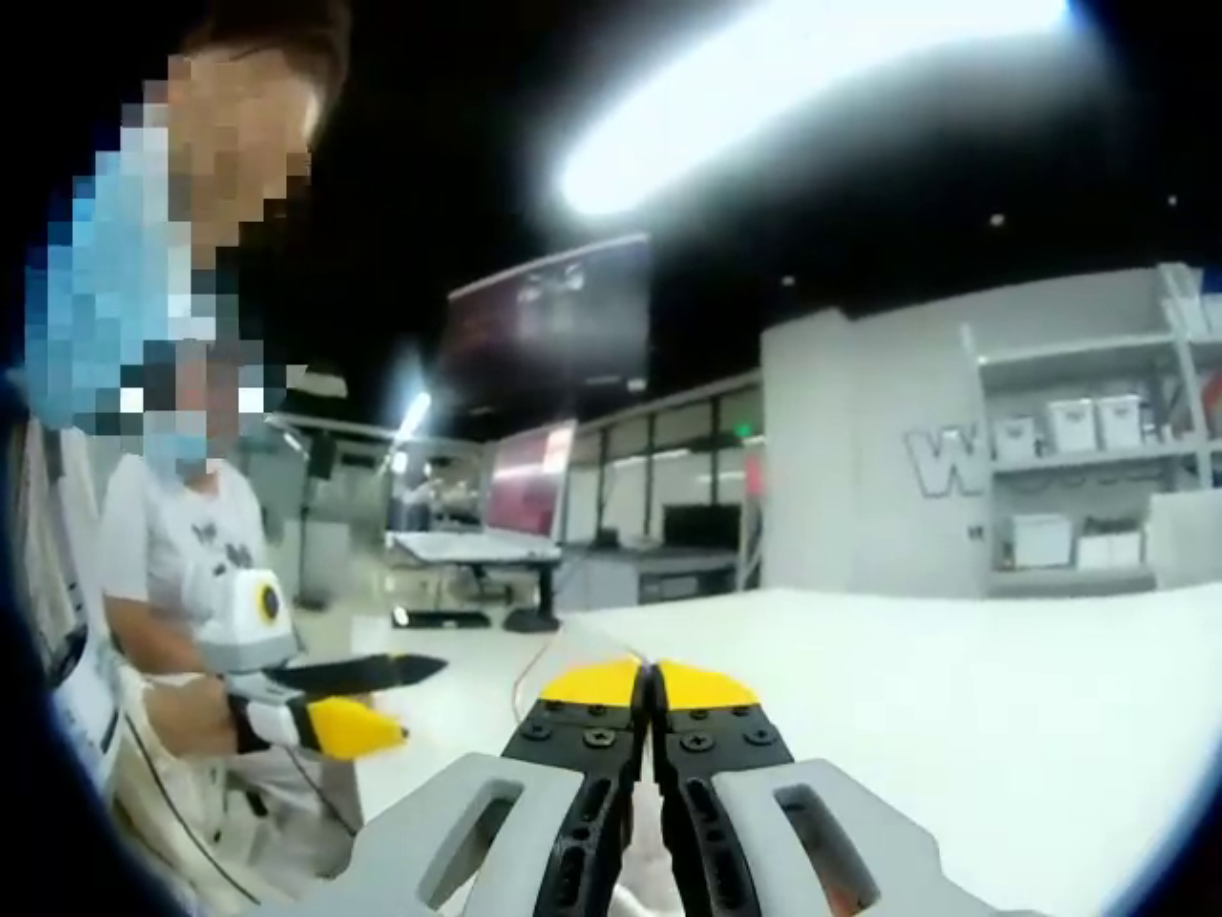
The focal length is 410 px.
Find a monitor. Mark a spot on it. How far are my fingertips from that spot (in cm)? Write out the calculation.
Where the fingertips would meet: pixel (670, 640), depth ≈ 12.8 cm
Monitor: pixel (531, 459), depth ≈ 84.3 cm
Ahead = object depth − fingertip depth = 84.3 − 12.8 = 71.5 cm
Right of the fingertips ≈ -23.5 cm
Down from the fingertips ≈ -9.0 cm
Straight-line distance = √(ahead² + right² + down²) = √(71.5² + (-23.5)² + (-9.0)²) = 75.8 cm
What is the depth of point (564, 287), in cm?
79.3
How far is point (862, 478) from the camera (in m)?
2.591
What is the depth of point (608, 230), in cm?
233.0
